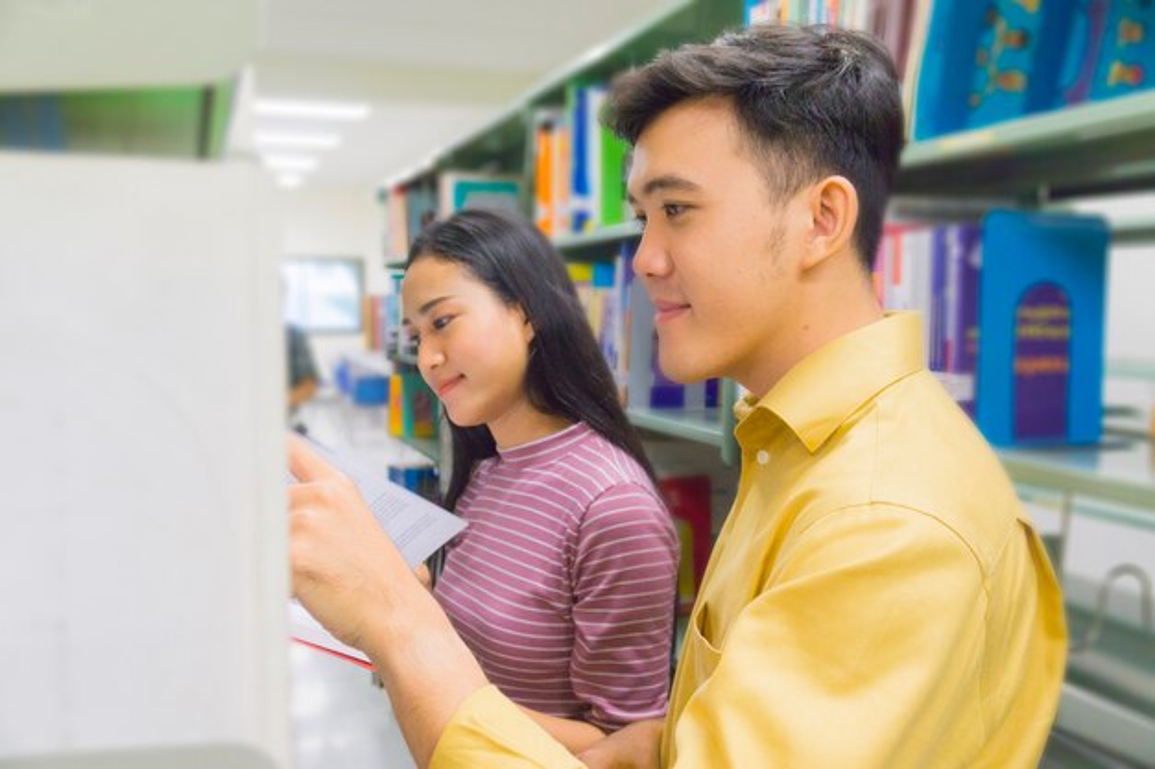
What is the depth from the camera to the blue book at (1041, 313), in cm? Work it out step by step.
Opposite edges: (1044, 211), (1036, 445)
Physical span across the line of sight ≈ 27.0 cm
Span in pixels = √((1044 − 1036)² + (445 − 211)²) = 234 px
Focal length ≈ 900 px
Depth = focal length × physical span ÷ span in pixels = 900 × 27.0 ÷ 234 = 103.8 cm
